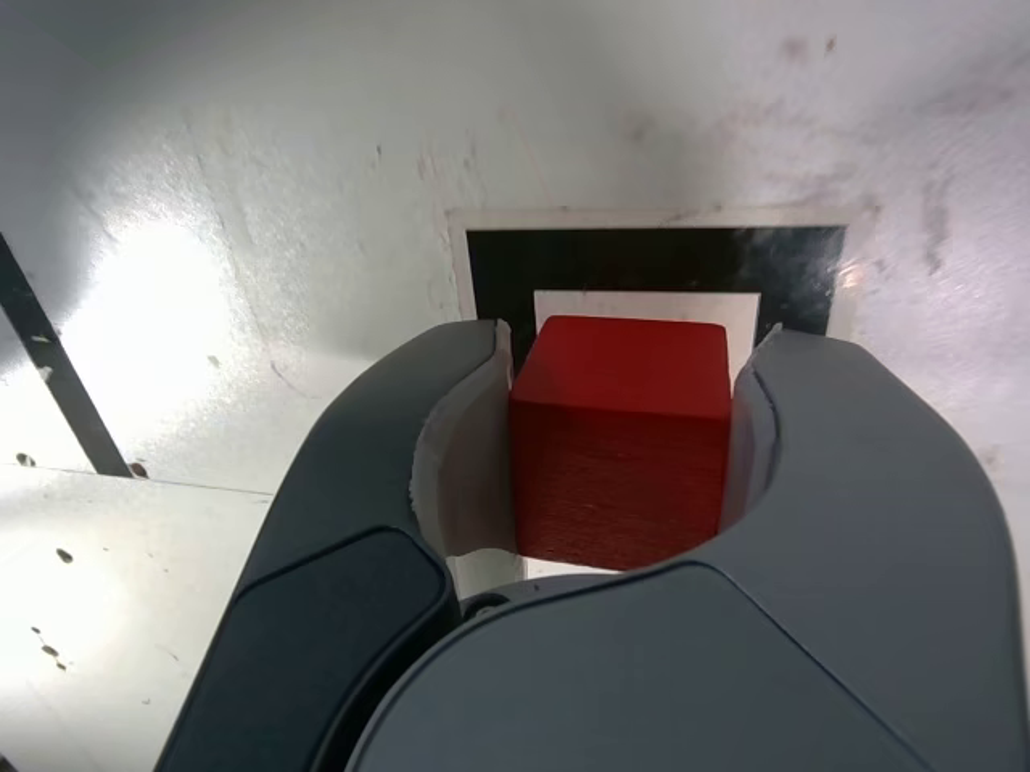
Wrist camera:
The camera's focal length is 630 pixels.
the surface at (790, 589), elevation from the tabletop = 4.7 inches
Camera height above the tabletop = 6.5 inches
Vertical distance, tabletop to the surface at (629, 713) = 5.3 inches
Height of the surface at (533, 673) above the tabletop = 5.2 inches
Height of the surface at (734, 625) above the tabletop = 4.9 inches
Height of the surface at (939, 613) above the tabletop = 4.7 inches
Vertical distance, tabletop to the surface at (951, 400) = 0.0 inches
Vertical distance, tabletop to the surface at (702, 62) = 0.0 inches
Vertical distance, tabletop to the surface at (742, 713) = 5.2 inches
